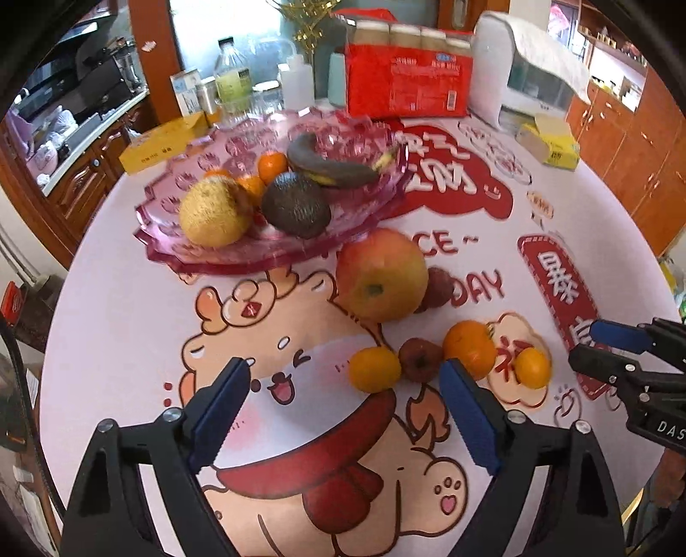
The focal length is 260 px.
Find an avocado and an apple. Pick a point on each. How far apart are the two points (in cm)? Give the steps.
Avocado: pixel (296, 208), depth ≈ 20.8 cm
Apple: pixel (382, 275), depth ≈ 17.1 cm
Offset across the image ≈ 8.6 cm
Depth offset = 20.8 − 17.1 = 3.7 cm
Total distance = √(offset across the image² + depth offset²) = √(8.6² + 3.7²) = 9.4 cm
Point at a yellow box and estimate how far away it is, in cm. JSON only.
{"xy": [165, 142], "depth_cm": 35.5}
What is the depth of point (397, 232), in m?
0.181
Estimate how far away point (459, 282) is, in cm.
23.0
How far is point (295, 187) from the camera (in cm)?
21.4
